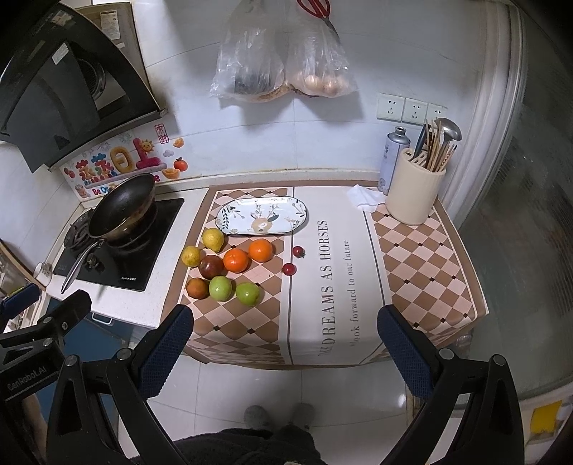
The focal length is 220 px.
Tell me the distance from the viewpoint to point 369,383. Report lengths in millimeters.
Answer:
Along the camera's viewing axis, point 369,383 is 951 mm out.
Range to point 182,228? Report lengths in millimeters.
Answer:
Point 182,228 has a depth from the camera of 684 mm.
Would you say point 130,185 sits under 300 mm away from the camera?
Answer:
No
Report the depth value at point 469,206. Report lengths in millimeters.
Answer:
Relative to the camera, point 469,206 sits at a depth of 592 mm.
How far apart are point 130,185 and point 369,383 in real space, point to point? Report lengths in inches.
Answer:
In the real scene, point 130,185 and point 369,383 are separated by 57.5 in, point to point.
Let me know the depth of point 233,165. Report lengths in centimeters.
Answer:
The camera sees point 233,165 at a depth of 75.3 cm.
